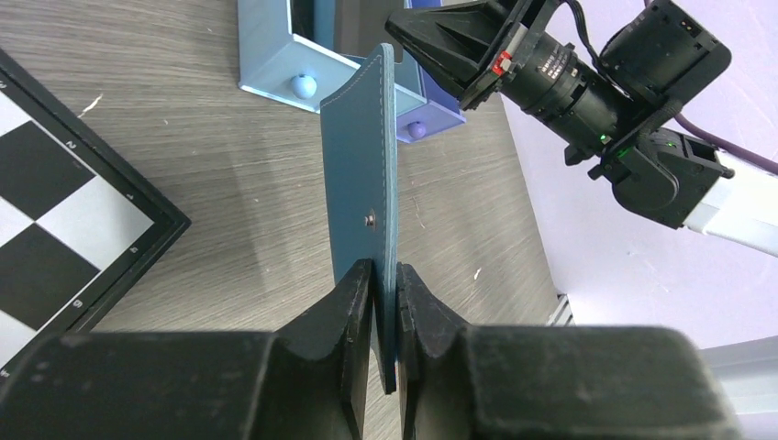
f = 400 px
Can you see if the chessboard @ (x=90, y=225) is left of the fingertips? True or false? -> true
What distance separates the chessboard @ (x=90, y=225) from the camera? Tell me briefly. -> 19.6 centimeters or so.
